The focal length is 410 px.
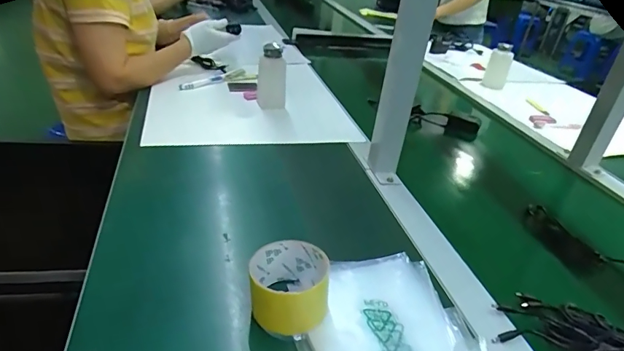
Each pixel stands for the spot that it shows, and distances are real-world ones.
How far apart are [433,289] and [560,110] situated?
1.060 m

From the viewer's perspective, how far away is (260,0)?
2.092 metres

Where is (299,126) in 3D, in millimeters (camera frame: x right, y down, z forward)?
(-34, -137, 1153)

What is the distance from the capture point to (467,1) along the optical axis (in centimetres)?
179.5

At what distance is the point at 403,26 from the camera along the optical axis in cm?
60.2

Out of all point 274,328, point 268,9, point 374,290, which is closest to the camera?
point 274,328

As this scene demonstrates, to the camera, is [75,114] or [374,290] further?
[75,114]

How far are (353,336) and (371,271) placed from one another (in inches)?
4.01

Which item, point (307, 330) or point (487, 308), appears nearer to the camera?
point (307, 330)

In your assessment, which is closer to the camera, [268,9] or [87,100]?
[87,100]

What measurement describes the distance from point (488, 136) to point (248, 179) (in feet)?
2.683

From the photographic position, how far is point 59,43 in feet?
2.856

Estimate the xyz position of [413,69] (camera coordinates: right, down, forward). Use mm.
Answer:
(153, -160, 624)

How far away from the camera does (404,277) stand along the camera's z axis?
19.37 inches

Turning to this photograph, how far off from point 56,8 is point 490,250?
43.30 inches

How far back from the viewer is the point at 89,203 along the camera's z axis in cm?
96.9

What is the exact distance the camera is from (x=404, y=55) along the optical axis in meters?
0.610

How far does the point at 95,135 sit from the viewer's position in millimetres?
982

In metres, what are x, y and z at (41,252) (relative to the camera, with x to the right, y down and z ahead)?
(-0.725, 0.206, 1.110)

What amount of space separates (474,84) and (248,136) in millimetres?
717

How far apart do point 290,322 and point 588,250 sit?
0.455m

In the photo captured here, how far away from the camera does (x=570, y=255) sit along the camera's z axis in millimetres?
595

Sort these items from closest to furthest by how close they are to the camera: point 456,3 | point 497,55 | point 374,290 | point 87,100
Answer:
point 374,290
point 87,100
point 497,55
point 456,3
